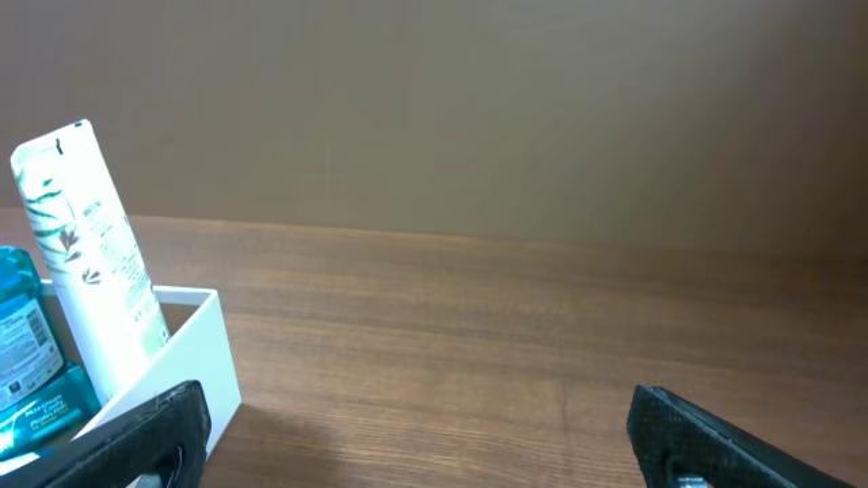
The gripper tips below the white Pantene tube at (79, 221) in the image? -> Yes.
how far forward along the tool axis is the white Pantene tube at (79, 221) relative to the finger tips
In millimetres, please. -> Something like 132 millimetres.
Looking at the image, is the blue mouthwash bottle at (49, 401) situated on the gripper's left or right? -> It's left for the blue mouthwash bottle at (49, 401).
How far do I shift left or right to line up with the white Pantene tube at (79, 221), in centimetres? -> Probably 18 centimetres to the left.
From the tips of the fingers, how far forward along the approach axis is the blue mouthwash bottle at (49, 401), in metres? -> 0.14 metres forward.
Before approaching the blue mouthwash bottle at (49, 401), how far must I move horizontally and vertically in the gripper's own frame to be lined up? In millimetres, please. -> You'd move 249 millimetres to the left and 141 millimetres down.
